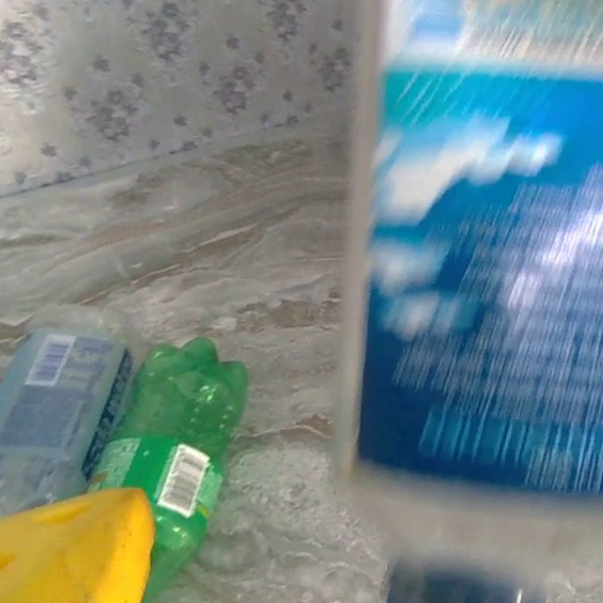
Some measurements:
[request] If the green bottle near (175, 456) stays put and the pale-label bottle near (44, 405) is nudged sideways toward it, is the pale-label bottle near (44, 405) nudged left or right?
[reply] right
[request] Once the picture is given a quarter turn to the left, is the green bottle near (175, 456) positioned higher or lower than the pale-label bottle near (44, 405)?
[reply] higher
